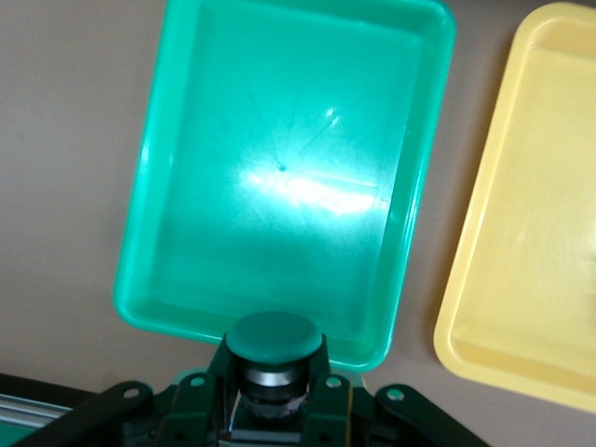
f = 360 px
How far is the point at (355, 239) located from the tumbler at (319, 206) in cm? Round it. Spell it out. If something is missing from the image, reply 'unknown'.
unknown
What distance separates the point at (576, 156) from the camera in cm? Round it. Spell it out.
Thirty-three centimetres.
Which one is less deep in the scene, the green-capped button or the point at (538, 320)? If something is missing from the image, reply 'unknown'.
The green-capped button.
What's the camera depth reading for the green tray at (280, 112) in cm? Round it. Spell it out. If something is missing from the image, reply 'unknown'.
Thirty-four centimetres.
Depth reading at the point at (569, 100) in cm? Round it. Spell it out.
Thirty-three centimetres.
